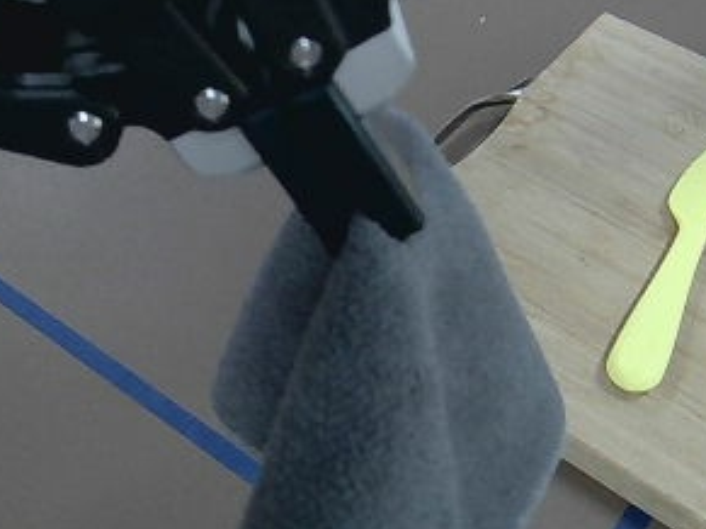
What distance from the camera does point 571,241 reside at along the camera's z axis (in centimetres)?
53.3

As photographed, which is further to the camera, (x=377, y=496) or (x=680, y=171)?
(x=680, y=171)

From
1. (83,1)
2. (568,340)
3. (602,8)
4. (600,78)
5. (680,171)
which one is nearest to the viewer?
(83,1)

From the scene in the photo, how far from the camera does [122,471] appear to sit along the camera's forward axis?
46.2cm

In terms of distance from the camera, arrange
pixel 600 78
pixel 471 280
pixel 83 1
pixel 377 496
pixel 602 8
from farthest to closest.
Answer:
pixel 602 8
pixel 600 78
pixel 471 280
pixel 377 496
pixel 83 1

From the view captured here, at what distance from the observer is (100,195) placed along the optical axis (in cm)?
56.0

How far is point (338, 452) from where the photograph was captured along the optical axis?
0.612 feet

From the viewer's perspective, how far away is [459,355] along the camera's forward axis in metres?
0.220

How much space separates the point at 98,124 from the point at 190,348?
0.342 metres

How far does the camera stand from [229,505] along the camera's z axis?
0.454 meters

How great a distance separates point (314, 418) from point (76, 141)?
61 mm

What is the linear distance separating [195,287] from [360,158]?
1.144 feet

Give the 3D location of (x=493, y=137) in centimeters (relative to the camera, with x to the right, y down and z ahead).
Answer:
(6.9, -6.3, 57.5)

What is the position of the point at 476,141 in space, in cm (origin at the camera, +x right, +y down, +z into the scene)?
(6.2, -6.2, 59.0)

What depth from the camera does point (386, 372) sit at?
0.632 ft

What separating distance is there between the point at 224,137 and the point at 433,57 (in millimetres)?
470

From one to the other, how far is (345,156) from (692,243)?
0.377 m

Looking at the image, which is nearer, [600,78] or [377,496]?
[377,496]

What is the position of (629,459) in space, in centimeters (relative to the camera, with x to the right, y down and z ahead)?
(10.9, 7.8, 46.2)

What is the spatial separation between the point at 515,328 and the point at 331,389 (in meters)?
0.058

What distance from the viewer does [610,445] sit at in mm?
466

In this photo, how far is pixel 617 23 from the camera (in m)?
0.634
